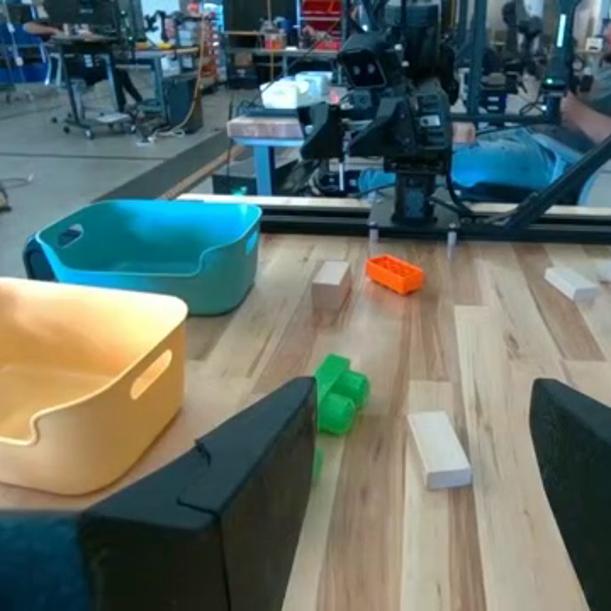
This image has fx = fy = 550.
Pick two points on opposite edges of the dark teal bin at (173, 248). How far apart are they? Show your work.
Physical size: about 20.8 cm
Edges: (42, 251), (257, 260)
Apparent size = sqrt((257 - 42)^2 + (260 - 251)^2) = 215 px
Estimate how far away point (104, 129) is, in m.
5.188
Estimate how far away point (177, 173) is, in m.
3.927
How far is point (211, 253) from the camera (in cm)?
51.5
